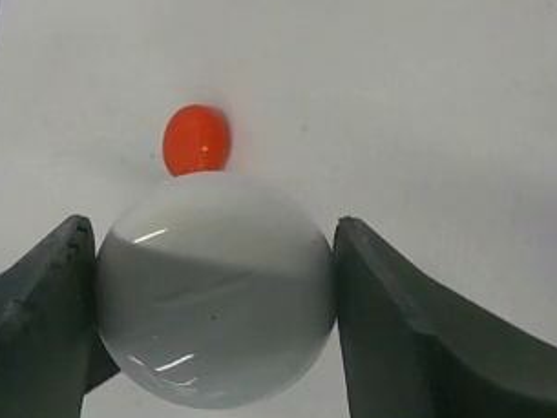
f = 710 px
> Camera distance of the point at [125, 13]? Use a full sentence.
The camera is separated from the point at [125, 13] by 52.3 centimetres.
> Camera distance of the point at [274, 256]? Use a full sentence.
The camera is separated from the point at [274, 256] by 13.2 centimetres.
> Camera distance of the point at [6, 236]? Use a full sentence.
The camera is separated from the point at [6, 236] by 61.6 centimetres.
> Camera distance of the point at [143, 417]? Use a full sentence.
The camera is separated from the point at [143, 417] by 46.7 centimetres.
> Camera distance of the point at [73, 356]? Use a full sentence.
The camera is separated from the point at [73, 356] by 12.2 centimetres.
